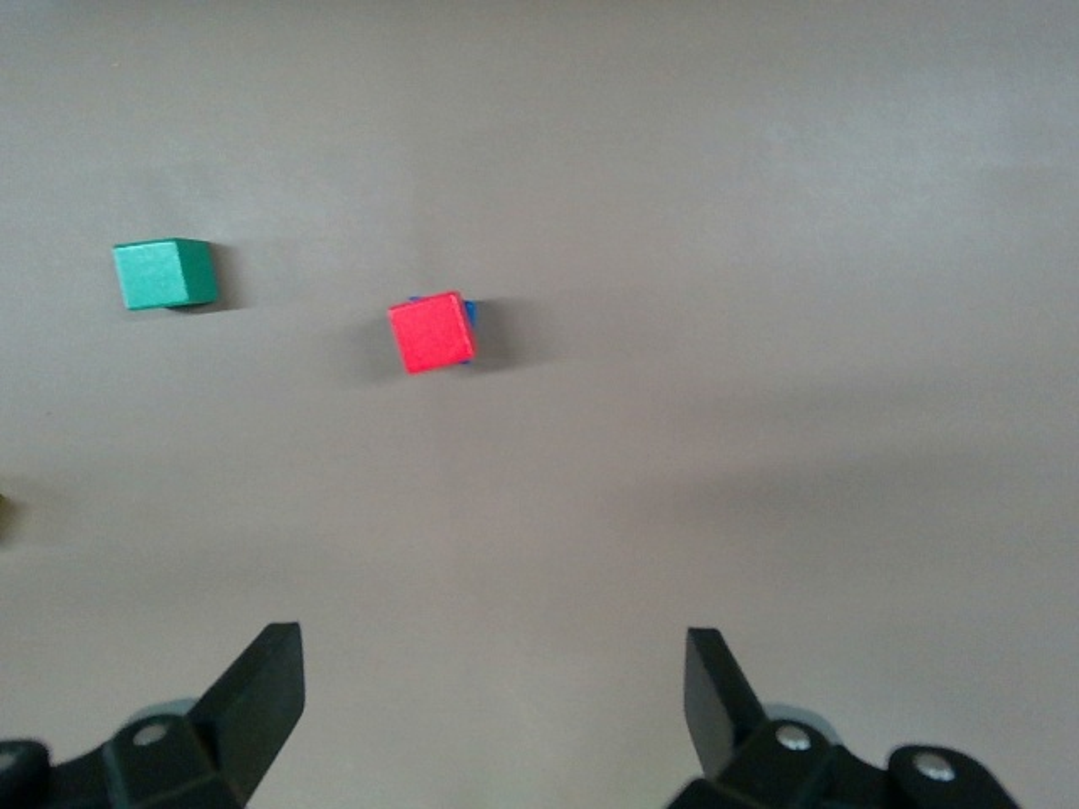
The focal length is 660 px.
Quick one: is the red block under 3 inches wide?
A) No B) Yes

B) Yes

Tell me how far into the scene the red block sits, measured from the camera.
A) 18.4 inches B) 8.4 inches

A) 18.4 inches

